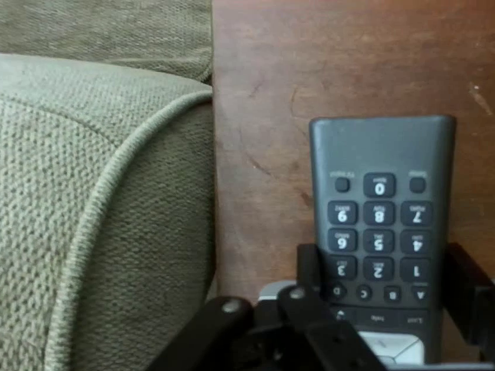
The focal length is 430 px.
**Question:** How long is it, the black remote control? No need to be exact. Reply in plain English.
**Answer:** At full length, the black remote control measures close to 8 cm.

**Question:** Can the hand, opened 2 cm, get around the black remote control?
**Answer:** no

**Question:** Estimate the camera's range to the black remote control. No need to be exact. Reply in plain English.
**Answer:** The estimated depth of the black remote control from the camera is 15 cm.

